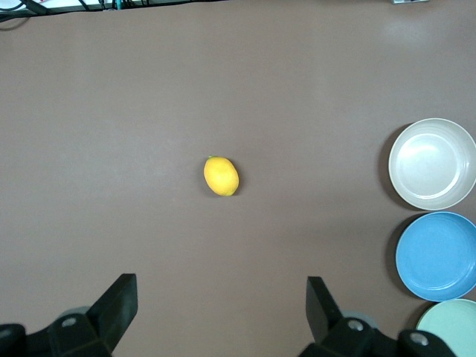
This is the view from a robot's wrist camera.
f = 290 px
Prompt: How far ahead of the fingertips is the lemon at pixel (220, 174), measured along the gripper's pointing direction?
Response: The lemon at pixel (220, 174): 409 millimetres.

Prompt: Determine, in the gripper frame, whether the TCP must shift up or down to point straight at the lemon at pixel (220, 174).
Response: It's up in the gripper's frame.

